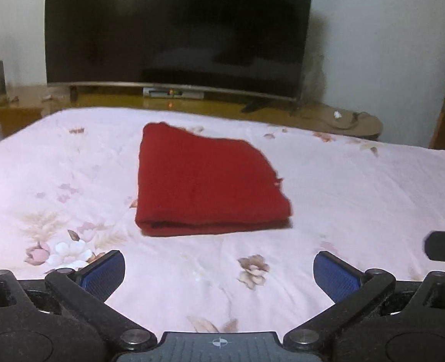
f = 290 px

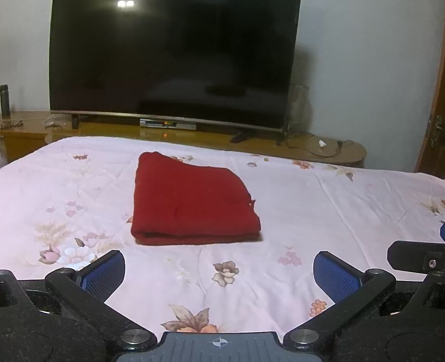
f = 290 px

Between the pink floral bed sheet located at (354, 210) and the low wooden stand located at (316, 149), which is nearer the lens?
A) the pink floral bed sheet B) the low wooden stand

A)

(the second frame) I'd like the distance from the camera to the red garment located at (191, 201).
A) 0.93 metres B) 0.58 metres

B)

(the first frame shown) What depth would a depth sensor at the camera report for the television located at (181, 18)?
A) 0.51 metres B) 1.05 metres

B)

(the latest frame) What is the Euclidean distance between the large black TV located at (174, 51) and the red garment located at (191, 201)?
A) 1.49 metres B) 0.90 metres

B)

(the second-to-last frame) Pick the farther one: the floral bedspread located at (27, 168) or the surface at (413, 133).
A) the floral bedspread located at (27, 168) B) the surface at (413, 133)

B)

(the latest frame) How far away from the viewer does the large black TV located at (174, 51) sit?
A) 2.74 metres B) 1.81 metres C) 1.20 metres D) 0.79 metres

C)

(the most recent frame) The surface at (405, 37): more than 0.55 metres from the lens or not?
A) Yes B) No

A)

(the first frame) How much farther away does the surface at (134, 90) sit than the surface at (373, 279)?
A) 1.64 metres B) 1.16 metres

B)

